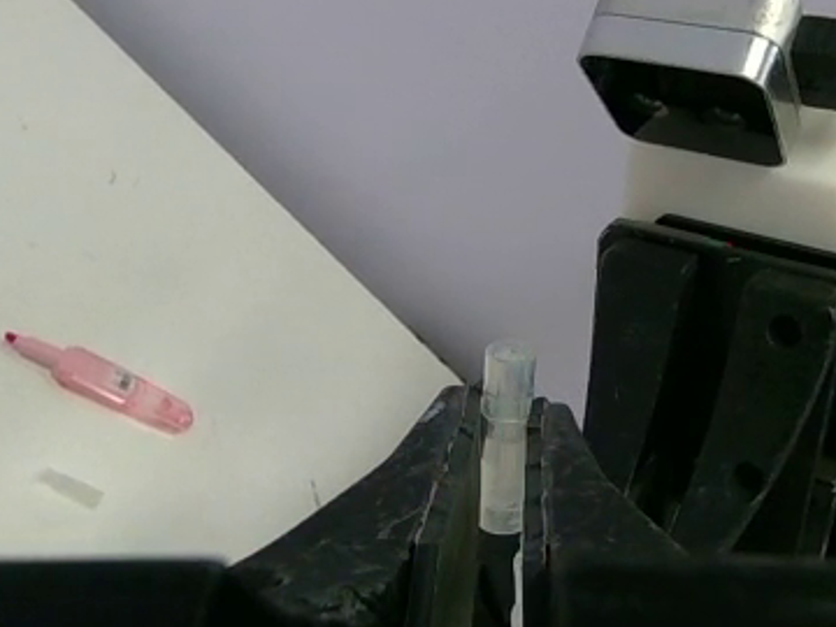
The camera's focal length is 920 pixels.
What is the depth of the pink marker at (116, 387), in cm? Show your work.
True size: about 11.7 cm
Edges: (5, 336), (190, 422)
Apparent size = sqrt((190 - 5)^2 + (422 - 336)^2) = 204 px
Distance = focal length * true size / apparent size = 920 * 11.7 / 204 = 52.8 cm
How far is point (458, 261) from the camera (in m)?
0.83
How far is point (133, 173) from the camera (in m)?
0.68
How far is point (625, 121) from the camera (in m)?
0.21
